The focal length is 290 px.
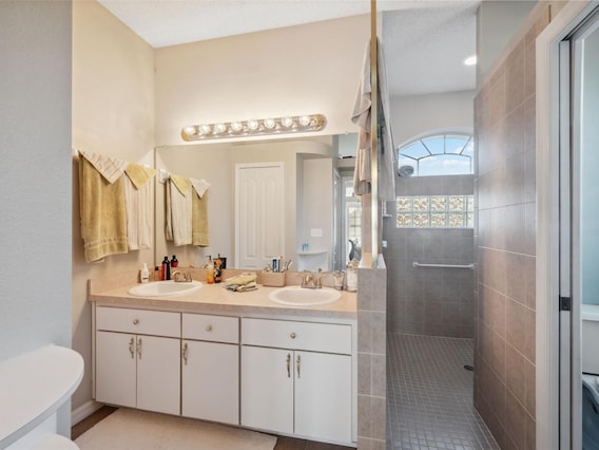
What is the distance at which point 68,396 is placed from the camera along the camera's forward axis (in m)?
0.81

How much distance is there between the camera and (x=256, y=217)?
2.29 m

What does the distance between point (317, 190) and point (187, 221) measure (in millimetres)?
1139

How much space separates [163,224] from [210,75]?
1315 mm

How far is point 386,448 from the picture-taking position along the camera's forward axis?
5.37 ft

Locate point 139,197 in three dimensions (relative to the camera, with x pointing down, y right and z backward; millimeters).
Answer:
(-213, -1215, -2261)

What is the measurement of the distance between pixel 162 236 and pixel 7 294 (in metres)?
1.64

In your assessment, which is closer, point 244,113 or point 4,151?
point 4,151

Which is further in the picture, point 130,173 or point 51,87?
point 130,173

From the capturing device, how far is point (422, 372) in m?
2.46

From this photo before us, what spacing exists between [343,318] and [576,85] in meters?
1.51

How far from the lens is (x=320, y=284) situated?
2116 millimetres

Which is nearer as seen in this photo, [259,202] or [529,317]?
[529,317]

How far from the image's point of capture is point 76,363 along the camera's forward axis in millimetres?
923

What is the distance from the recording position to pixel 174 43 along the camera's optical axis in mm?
2508

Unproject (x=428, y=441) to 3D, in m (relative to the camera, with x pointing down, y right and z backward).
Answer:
(1.29, 0.77, -1.69)

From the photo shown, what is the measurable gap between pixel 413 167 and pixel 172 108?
104 inches

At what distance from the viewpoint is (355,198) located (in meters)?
2.15

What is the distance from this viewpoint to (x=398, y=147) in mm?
3339

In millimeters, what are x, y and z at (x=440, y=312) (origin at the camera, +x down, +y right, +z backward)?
(993, 1611, -3223)

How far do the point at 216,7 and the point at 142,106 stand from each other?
98 centimetres

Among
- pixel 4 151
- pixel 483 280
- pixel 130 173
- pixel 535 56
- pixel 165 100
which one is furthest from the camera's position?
pixel 165 100

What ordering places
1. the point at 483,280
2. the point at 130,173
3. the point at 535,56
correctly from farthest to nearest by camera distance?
1. the point at 130,173
2. the point at 483,280
3. the point at 535,56
